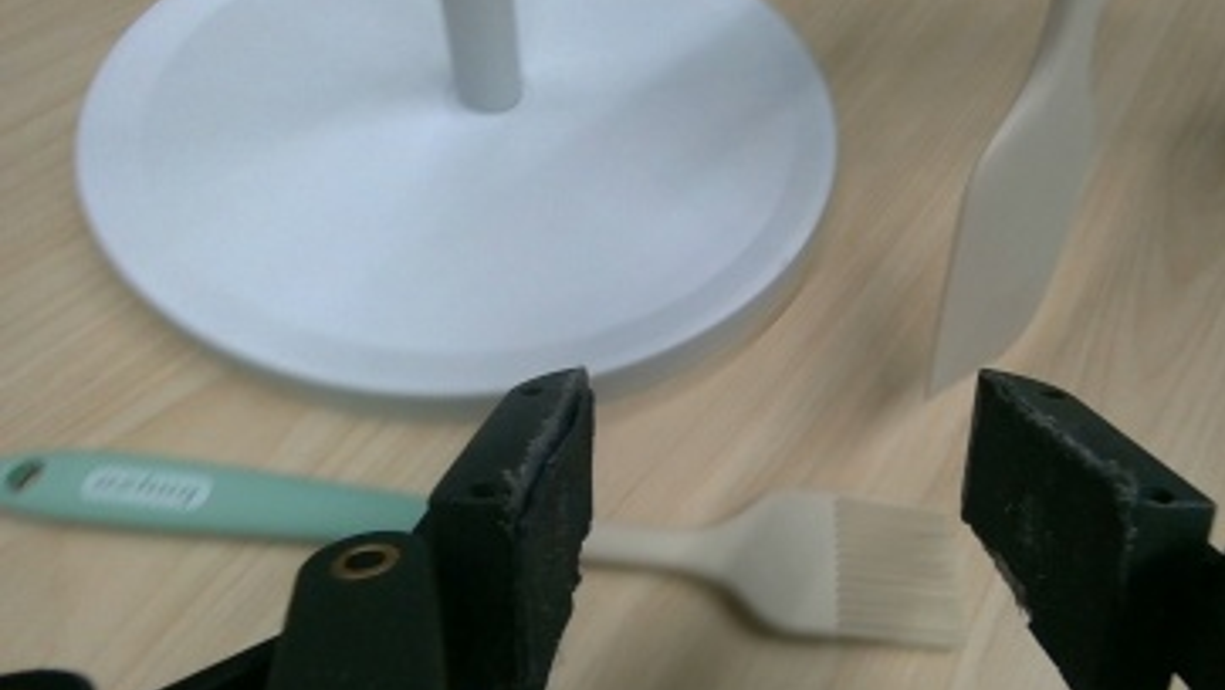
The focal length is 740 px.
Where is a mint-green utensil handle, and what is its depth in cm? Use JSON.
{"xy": [116, 488], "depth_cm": 14.8}
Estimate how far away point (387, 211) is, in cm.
19.2
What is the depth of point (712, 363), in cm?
19.0
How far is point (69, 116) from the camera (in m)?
0.209
